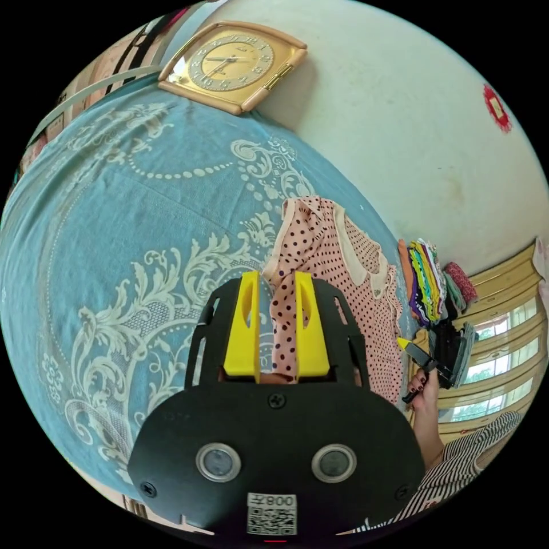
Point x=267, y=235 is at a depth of 28.4 cm.
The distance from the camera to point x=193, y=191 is 22.3 cm.
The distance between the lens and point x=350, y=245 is 43.3 cm.
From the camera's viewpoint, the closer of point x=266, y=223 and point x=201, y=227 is point x=201, y=227.
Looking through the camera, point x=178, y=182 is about 21.1 cm away.
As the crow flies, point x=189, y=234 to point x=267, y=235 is 13.5 cm.
